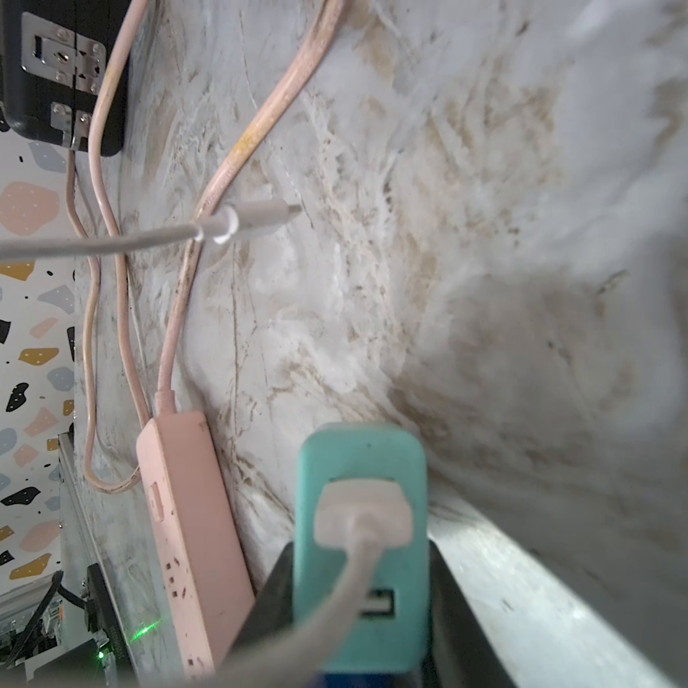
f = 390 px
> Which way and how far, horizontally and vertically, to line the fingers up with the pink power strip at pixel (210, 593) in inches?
left: 2.8 in and down: 3.6 in
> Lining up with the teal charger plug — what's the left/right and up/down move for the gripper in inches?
left: 0.1 in and up: 1.2 in
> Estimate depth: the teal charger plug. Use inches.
3.3 in
